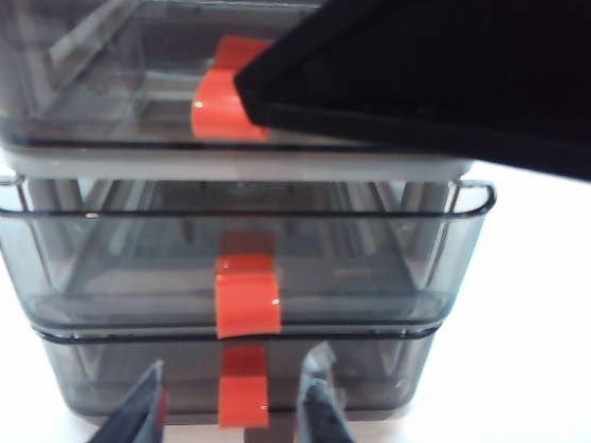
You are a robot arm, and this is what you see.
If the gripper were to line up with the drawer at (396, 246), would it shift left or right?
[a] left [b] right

[b]

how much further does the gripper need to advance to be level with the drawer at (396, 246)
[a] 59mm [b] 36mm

[a]

